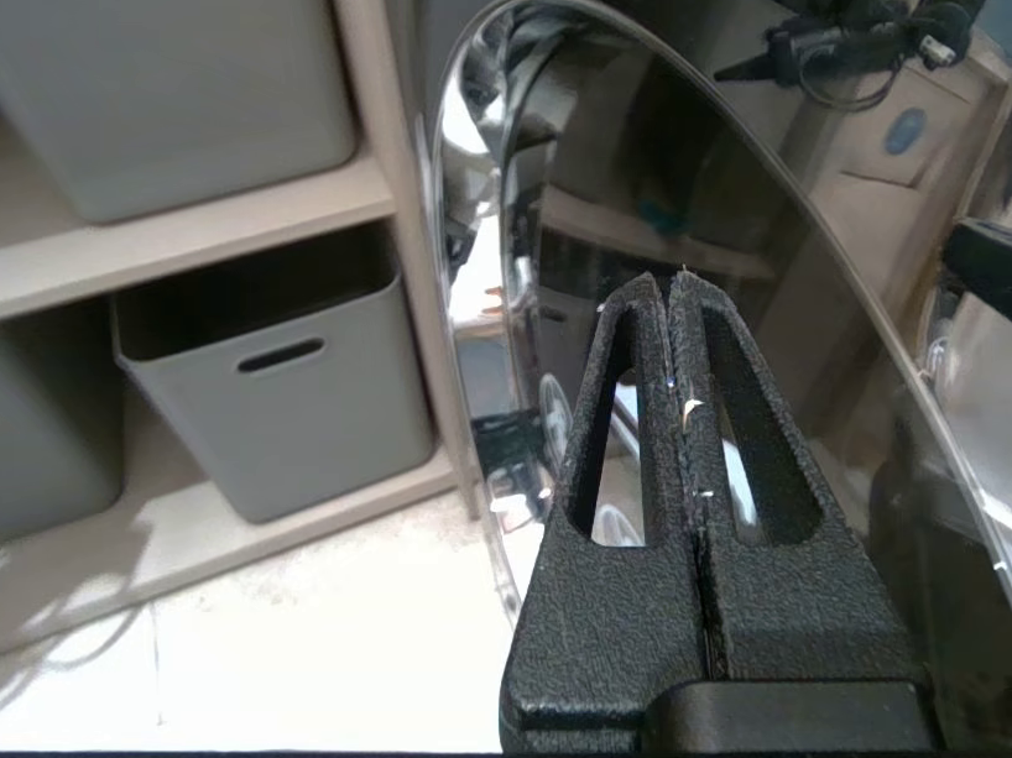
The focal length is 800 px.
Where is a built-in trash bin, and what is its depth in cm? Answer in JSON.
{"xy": [264, 339], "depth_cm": 72.4}
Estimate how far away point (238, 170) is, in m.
0.660
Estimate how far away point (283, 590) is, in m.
0.897
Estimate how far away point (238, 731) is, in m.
0.794
